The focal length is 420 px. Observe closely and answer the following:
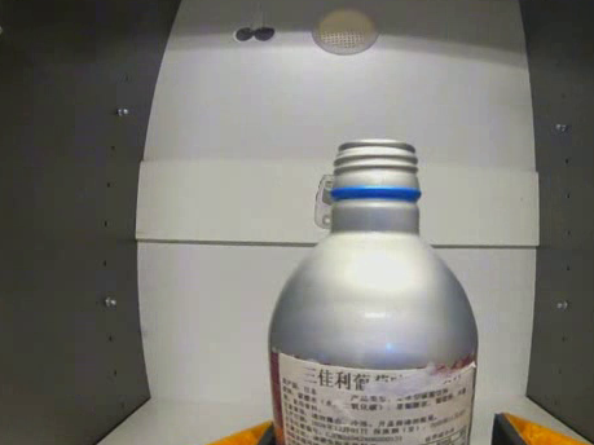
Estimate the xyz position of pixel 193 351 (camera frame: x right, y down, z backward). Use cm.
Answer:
(-8.9, 11.5, -31.6)

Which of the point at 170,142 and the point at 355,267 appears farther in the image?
the point at 170,142

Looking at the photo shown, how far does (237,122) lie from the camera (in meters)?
0.325

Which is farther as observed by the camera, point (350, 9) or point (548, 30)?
point (350, 9)

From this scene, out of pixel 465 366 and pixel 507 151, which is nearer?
pixel 465 366

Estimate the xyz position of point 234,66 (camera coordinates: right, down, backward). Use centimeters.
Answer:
(-6.0, -15.0, -33.2)

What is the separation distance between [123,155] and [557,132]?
0.332m

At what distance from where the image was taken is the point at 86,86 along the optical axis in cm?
24.7

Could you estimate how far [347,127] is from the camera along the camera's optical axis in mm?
314

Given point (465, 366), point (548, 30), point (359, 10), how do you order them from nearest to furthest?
point (465, 366)
point (548, 30)
point (359, 10)

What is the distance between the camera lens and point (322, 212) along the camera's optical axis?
0.306 metres

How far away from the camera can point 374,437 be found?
0.289ft

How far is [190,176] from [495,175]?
23.9 cm

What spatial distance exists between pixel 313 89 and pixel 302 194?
99 millimetres

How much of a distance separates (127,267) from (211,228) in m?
0.082

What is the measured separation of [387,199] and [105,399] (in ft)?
0.906

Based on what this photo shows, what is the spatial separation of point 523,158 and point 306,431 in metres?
0.296

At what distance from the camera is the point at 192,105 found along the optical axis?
0.332m

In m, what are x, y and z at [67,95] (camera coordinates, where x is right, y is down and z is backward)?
(-0.155, -0.093, -0.230)

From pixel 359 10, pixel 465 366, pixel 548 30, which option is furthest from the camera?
pixel 359 10

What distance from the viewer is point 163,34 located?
1.113 ft

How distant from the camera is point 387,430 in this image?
8.8cm

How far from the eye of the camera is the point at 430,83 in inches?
12.24
